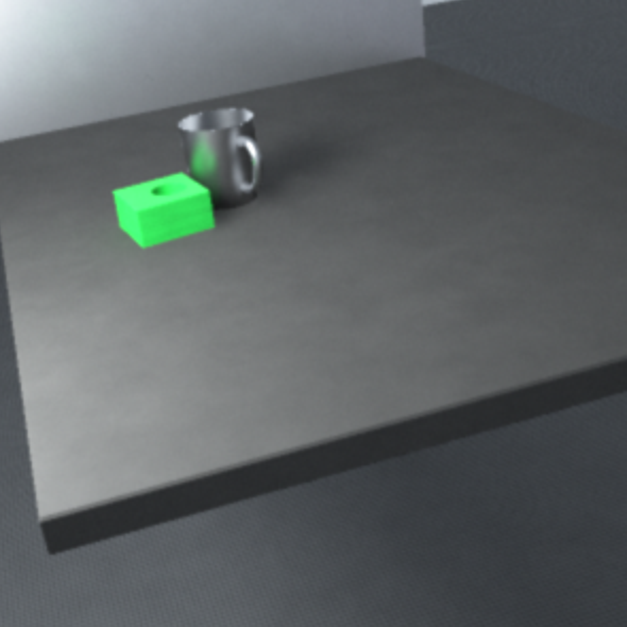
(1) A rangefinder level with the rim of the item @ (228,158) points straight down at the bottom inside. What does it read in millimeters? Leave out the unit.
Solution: 88
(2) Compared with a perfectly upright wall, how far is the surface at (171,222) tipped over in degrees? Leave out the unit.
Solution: 0
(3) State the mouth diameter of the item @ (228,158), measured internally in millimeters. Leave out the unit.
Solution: 79
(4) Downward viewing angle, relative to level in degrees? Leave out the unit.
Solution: 27
